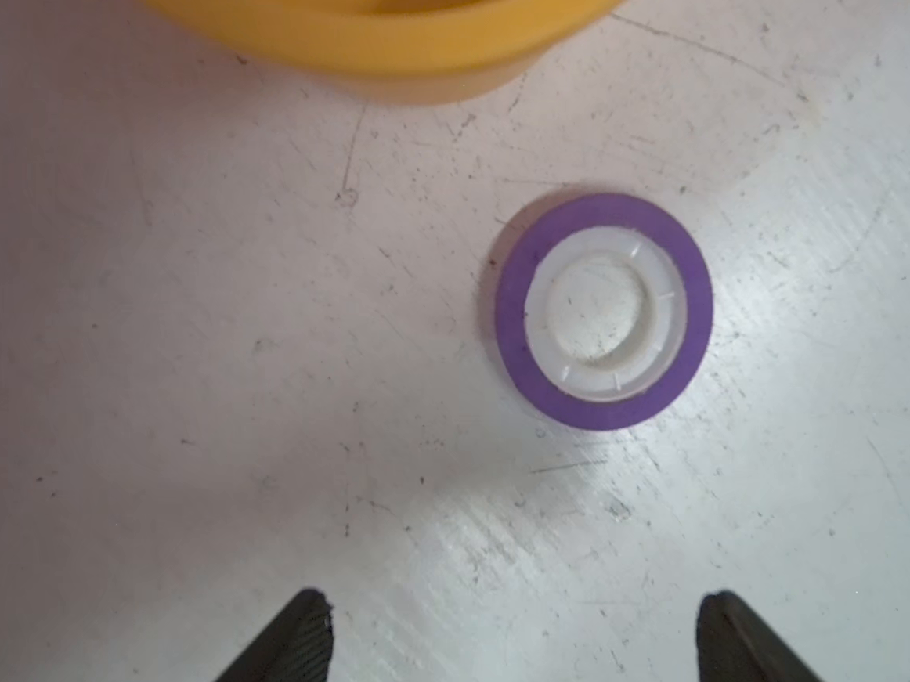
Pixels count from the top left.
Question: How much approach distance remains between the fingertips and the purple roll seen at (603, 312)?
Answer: About 5.7cm, forward only.

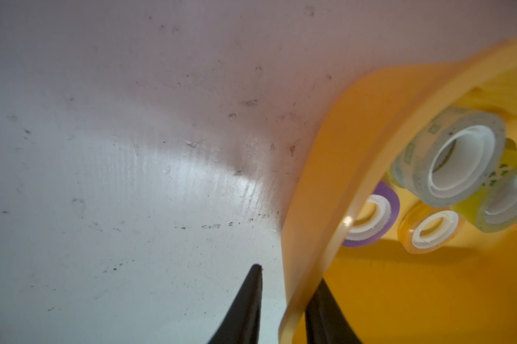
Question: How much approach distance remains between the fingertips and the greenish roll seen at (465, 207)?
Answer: About 3.4cm, forward only.

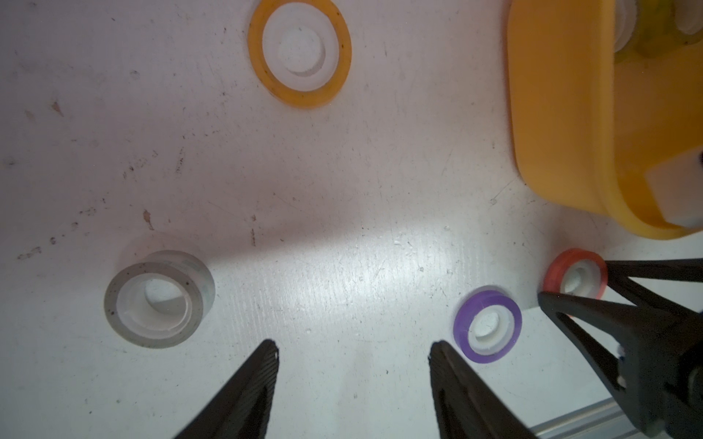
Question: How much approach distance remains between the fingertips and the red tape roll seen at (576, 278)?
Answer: About 9.2cm, forward only.

